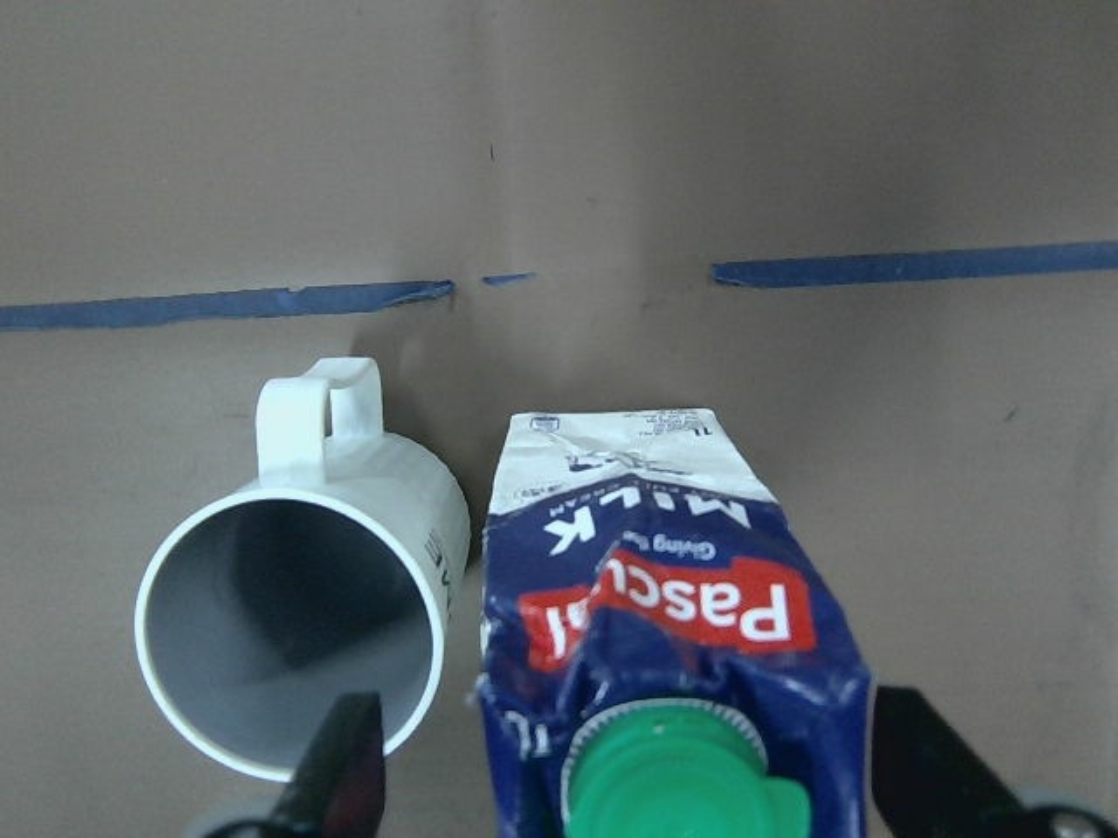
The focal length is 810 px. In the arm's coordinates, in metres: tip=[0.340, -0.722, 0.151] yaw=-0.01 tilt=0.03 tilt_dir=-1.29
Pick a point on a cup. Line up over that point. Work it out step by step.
Cup: pixel (301, 592)
Spot straight below the gripper: (594, 521)
Gap right in the image ≈ -0.107 m
Gap up in the image ≈ -0.019 m
Image right, in the arm's axes = (cos(yaw), sin(yaw)) = (cos(-0.01), sin(-0.01)) = (1.000, -0.010)
Image up, in the arm's axes = (-sin(yaw), cos(yaw)) = (0.010, 1.000)
Move = gap right × image right + gap up × image up = -0.107 × (1.000, -0.010) + (-0.019) × (0.010, 1.000) = (-0.107, -0.018) m
Target = tip + move = (0.340, -0.722) + (-0.107, -0.018) = (0.233, -0.740) m
Distance to move = √((-0.107)² + (-0.018)²) = 0.109 m
Lined up before the move (within 0.02 m)? 0.109 ≥ 0.02, so no
